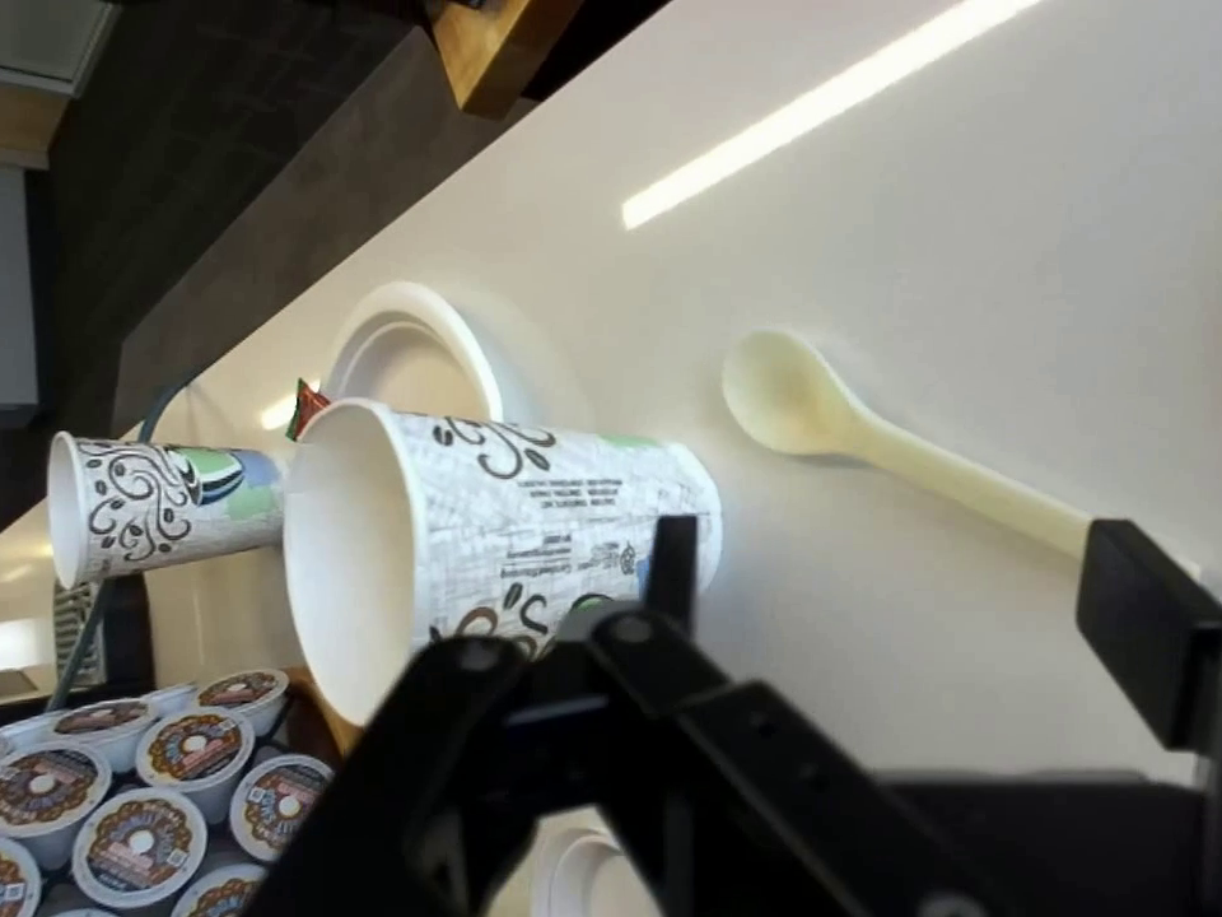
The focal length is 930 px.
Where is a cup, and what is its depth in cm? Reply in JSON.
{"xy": [470, 526], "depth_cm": 23.6}
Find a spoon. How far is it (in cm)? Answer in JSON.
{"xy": [797, 409], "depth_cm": 28.6}
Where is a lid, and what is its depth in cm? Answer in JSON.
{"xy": [40, 791], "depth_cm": 41.6}
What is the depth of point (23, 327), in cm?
545.5
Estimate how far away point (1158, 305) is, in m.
0.210
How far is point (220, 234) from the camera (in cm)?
332.5
